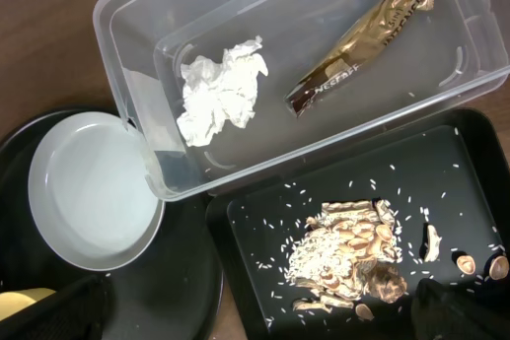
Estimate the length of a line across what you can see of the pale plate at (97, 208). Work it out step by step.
Physical size ≈ 18.9 cm
Edges: (72, 116), (114, 268)
Size in the image = √((114 − 72)² + (268 − 116)²) = 158 px
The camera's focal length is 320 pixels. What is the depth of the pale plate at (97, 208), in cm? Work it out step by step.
Distance = focal length × physical size ÷ size in the image = 320 × 18.9 ÷ 158 = 38.3 cm
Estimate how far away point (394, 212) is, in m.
0.320
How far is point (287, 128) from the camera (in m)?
0.341
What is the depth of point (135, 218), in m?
0.384
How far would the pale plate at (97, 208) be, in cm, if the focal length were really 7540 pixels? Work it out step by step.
Distance = focal length × physical size ÷ size in the image = 7540 × 18.9 ÷ 158 = 901.9 cm
